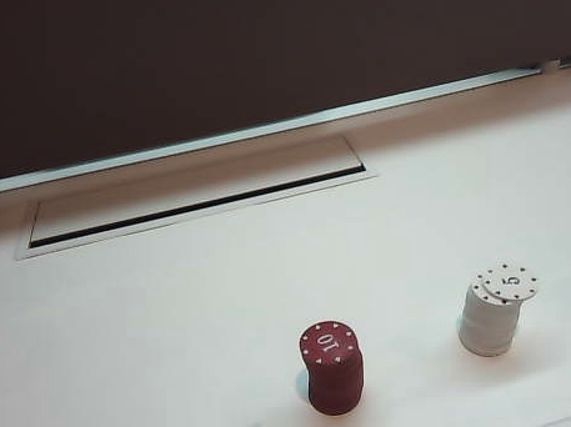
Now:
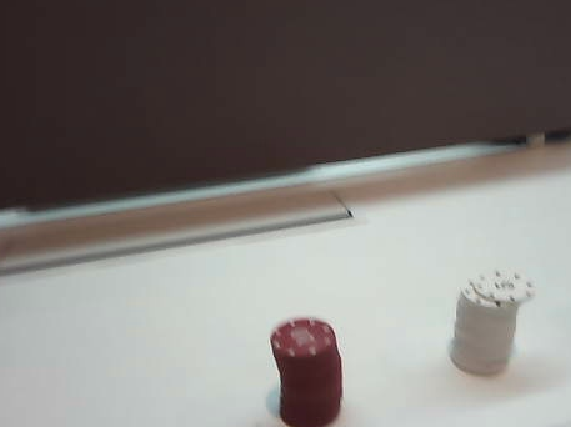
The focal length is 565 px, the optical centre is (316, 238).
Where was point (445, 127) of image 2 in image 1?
[457, 60]
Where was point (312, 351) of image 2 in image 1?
[338, 359]
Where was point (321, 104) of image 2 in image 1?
[330, 46]
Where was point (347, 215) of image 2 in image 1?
[359, 167]
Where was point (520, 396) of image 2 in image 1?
[520, 378]
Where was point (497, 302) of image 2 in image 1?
[503, 300]
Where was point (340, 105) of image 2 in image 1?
[349, 46]
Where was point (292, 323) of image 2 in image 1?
[318, 326]
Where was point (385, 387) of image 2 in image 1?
[400, 370]
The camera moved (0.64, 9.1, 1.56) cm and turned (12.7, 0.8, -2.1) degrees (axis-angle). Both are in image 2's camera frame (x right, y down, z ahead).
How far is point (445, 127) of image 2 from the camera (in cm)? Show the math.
In image 1: (457, 60)
Lens distortion: small
With the camera's turn undone = (457, 60) rotated by (-12.7, -0.8, 2.1) degrees = (447, 196)
Disparity in y = 196 - 127 = 69 px
Pixels from centre = 196 - 238 = -42 px
Depth = (focal length * move down - pixels from centre * move ahead) / disparity = (565 * 9.1 - (-42) * 1.56) / 69 = (5141.5 - (-65.52)) / 69 = 5207.02 / 69 = 75.5 cm
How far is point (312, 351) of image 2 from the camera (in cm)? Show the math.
In image 1: (338, 359)
Lens distortion: small
With the camera's turn undone = (338, 359) rotated by (-12.7, -0.8, 2.1) degrees = (324, 499)
Disparity in y = 499 - 351 = 148 px
Pixels from centre = 499 - 238 = 261 px
Depth = (focal length * move down - pixels from centre * move ahead) / disparity = (565 * 9.1 - 261 * 1.56) / 148 = (5141.5 - 407.16) / 148 = 4734.34 / 148 = 32.0 cm
